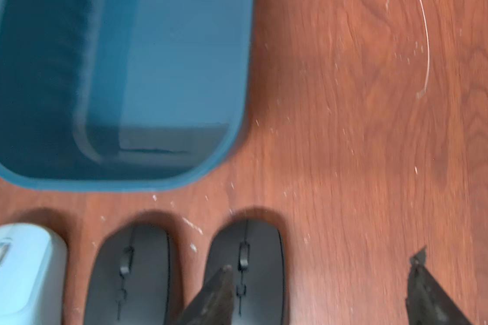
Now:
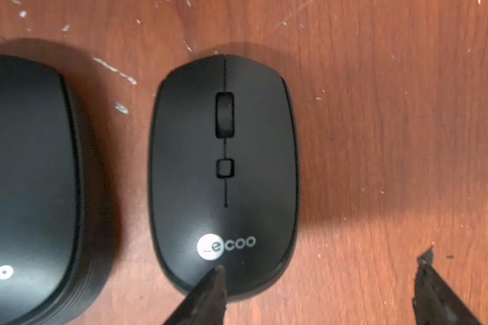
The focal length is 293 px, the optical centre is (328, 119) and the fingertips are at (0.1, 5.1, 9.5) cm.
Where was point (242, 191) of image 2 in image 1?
[249, 305]
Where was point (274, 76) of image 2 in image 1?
[275, 230]
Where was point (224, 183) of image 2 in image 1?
[240, 299]
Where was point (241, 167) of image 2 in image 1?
[249, 290]
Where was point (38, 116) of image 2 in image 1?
[156, 255]
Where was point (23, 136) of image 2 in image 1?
[148, 267]
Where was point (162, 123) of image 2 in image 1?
[211, 261]
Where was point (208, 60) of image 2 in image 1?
[238, 222]
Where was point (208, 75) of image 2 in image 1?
[237, 232]
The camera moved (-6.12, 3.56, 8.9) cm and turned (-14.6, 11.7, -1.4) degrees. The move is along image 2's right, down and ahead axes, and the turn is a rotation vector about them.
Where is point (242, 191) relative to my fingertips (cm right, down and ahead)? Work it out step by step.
Match in image 1: (249, 305)
Lens distortion: small
With the camera's turn undone = (249, 305) rotated by (14.6, -11.7, 1.4) degrees = (190, 220)
Shift in x = 190 − 242 = -52 px
Pixels from centre = 190 − 328 = -138 px
Depth = (focal length × move right − pixels from centre × move ahead) / shift = (293 × (-6.12) − (-138) × 8.9) / (-52) = (-1793.16 − (-1228.2)) / (-52) = -564.96 / (-52) = 10.9 cm
Right of the camera ≈ -3.2 cm
Down from the camera ≈ 2.5 cm
Offset = (right, down, depth) − fingertips = (-3.2, 2.5, 10.9) − (0.1, 5.1, 9.5) = (-3.3, -2.6, 1.4) cm
Would the fingertips close on that exact spot? no
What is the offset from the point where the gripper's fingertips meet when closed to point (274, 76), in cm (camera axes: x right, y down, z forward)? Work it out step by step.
Match in image 1: (275, 230)
Lens distortion: small, but non-square pixels can throw off triangulation
Depth by eye ≈ 12.0 cm
Right of the camera ≈ -2.2 cm
Down from the camera ≈ -1.6 cm
Offset = (right, down, depth) − fingertips = (-2.2, -1.6, 12.0) − (0.1, 5.1, 9.5) = (-2.3, -6.7, 2.5) cm
Would the fingertips close on that exact spot? no
